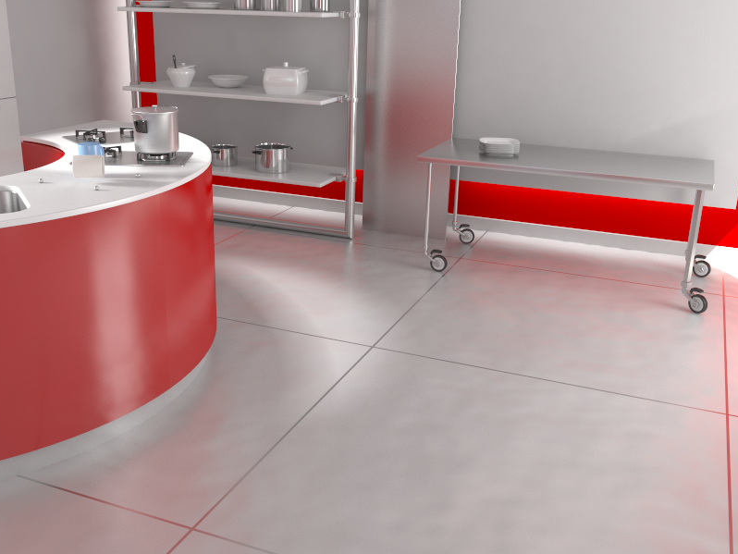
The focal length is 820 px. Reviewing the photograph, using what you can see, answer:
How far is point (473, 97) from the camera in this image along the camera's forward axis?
5201mm

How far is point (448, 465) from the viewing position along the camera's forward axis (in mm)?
2856

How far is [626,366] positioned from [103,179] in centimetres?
235

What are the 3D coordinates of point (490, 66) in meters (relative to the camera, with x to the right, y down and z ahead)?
(0.75, -1.31, 5.10)

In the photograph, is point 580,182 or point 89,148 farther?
point 580,182

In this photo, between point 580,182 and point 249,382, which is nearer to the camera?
point 249,382

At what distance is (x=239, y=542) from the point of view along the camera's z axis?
242 cm

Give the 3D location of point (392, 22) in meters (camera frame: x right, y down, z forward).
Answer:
(0.15, -1.61, 5.18)

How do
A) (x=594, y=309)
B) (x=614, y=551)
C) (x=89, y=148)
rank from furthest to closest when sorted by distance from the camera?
1. (x=594, y=309)
2. (x=89, y=148)
3. (x=614, y=551)

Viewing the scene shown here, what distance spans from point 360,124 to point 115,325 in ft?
10.2

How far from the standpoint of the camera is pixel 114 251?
2.72 m

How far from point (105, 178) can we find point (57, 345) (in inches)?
27.3

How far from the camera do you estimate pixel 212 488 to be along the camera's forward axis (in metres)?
2.67

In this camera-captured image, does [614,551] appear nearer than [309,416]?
Yes

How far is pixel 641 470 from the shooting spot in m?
2.87

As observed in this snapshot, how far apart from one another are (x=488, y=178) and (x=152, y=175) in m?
2.77

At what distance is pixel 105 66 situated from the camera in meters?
6.06

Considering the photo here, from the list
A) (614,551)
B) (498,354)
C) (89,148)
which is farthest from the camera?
(498,354)

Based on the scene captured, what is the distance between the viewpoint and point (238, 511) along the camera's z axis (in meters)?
2.56

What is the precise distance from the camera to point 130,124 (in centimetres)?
421

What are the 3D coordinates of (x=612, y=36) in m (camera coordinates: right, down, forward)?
(1.41, -1.39, 4.80)

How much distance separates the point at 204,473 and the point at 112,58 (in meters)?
4.30

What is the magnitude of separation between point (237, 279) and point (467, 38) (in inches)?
81.8
